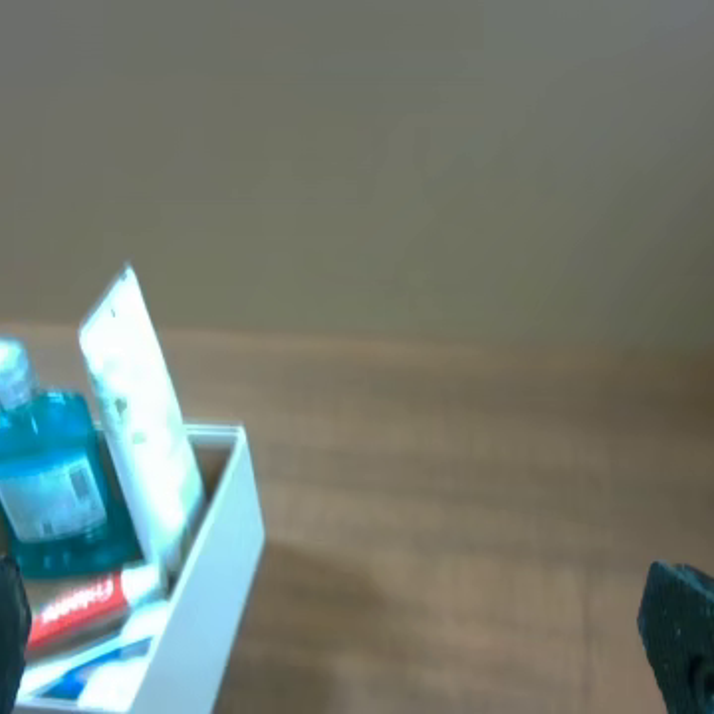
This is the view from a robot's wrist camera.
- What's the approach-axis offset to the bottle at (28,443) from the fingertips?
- 255 mm.
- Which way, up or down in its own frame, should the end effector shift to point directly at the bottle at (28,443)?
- Down.
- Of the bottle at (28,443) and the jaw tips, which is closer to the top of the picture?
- The bottle at (28,443).
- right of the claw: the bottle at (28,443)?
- No.
